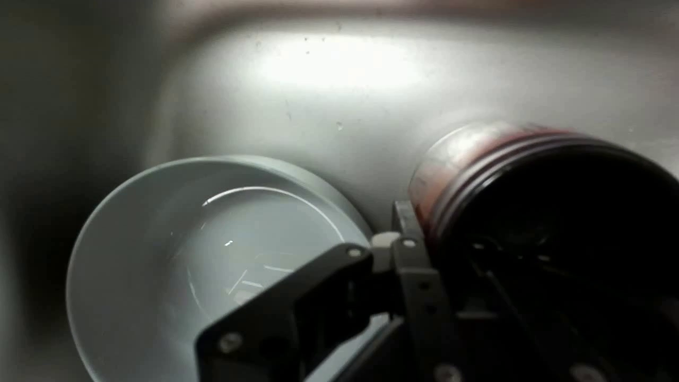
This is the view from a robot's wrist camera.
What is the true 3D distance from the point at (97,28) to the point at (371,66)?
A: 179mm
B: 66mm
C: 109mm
A
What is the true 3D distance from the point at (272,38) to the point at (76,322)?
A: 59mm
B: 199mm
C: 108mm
B
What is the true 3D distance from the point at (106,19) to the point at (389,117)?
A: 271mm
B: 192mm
B
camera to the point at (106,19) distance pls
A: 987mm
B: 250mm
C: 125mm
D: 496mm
B
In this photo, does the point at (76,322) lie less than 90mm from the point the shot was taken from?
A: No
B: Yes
A
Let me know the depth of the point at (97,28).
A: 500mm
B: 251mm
B
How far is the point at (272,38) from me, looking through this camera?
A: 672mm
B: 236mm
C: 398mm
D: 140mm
B
